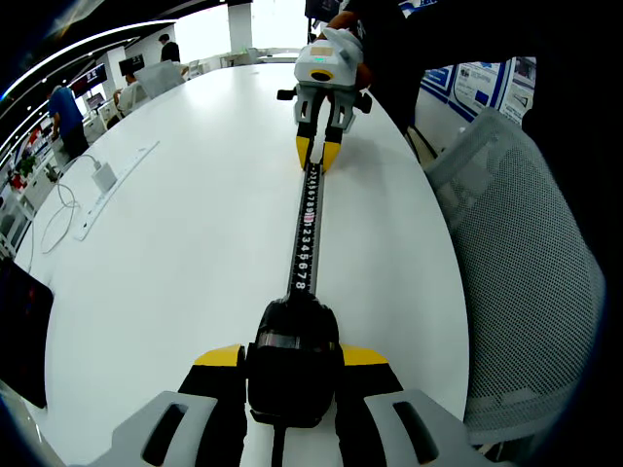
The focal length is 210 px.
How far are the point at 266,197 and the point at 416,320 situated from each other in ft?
0.74

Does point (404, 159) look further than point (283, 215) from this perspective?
Yes

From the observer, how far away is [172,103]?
0.59m

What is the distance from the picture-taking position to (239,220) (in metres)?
0.24

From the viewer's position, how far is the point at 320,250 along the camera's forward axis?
0.710 feet

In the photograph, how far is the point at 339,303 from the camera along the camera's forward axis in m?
0.18

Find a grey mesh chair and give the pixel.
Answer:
[526,254]

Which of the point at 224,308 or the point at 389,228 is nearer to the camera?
the point at 224,308

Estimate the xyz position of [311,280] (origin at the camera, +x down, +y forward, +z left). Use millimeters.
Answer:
(33, 195, -12)

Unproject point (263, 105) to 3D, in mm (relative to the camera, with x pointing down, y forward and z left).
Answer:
(-387, 466, 99)

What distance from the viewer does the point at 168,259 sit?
20.3 centimetres

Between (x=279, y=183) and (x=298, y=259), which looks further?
(x=279, y=183)

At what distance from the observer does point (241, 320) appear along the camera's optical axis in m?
0.17

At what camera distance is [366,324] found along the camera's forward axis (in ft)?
0.57

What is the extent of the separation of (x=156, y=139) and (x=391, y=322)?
613mm

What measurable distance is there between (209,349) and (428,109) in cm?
237.4

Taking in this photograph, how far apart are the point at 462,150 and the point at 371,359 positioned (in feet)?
1.20

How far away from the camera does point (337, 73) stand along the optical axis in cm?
17.0
